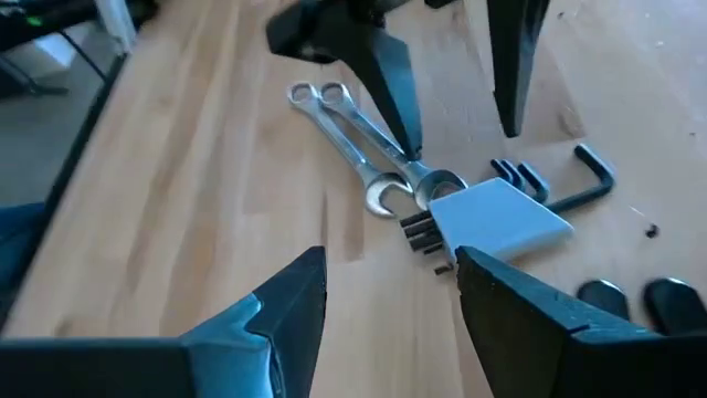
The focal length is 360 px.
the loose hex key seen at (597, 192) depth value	0.181 meters
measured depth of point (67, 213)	0.304 meters
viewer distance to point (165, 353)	0.035 meters
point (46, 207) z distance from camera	0.317 meters
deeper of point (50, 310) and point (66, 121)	Point (66, 121)
